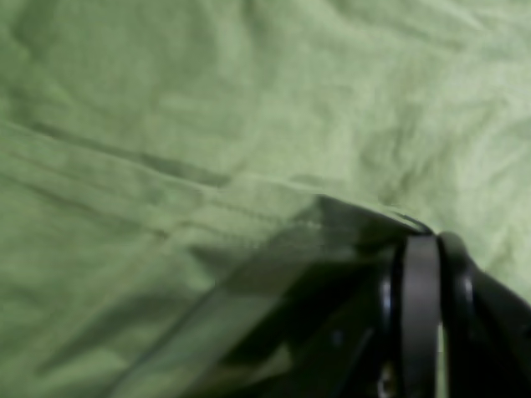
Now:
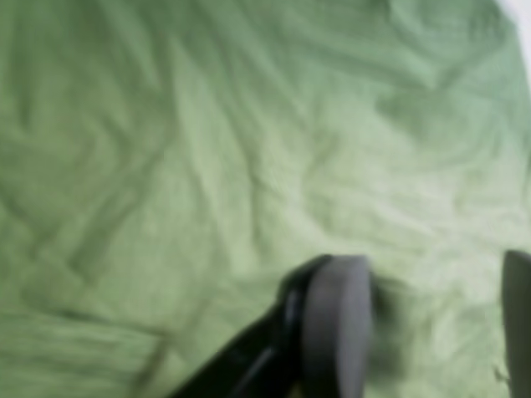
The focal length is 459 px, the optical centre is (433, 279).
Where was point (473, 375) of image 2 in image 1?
[515, 203]
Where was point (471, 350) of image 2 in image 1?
[514, 173]
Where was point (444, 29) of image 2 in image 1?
out of view
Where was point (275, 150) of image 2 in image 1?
out of view
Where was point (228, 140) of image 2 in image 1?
out of view
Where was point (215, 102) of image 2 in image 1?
out of view
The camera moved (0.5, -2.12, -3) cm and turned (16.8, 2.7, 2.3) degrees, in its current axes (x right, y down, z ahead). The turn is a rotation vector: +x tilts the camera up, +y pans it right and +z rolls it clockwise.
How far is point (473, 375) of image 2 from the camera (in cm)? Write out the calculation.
Match in image 1: (515, 203)
Lens distortion: small
With the camera's turn undone = (515, 203) rotated by (-16.8, -2.7, -2.3) degrees = (492, 336)
Disparity in y = 336 - 375 = -39 px
Pixels from centre = 336 - 279 = 57 px
Depth = (focal length · move down - pixels from centre · move ahead) / disparity = (459 · (-2.12) - 57 · (-3)) / (-39) = (-973.08 - (-171)) / (-39) = -802.08 / (-39) = 20.6 cm
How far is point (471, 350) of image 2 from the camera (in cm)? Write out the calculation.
Match in image 1: (514, 173)
Lens distortion: small
With the camera's turn undone = (514, 173) rotated by (-16.8, -2.7, -2.3) degrees = (489, 307)
Disparity in y = 307 - 350 = -43 px
Pixels from centre = 307 - 279 = 28 px
Depth = (focal length · move down - pixels from centre · move ahead) / disparity = (459 · (-2.12) - 28 · (-3)) / (-43) = (-973.08 - (-84)) / (-43) = -889.08 / (-43) = 20.7 cm
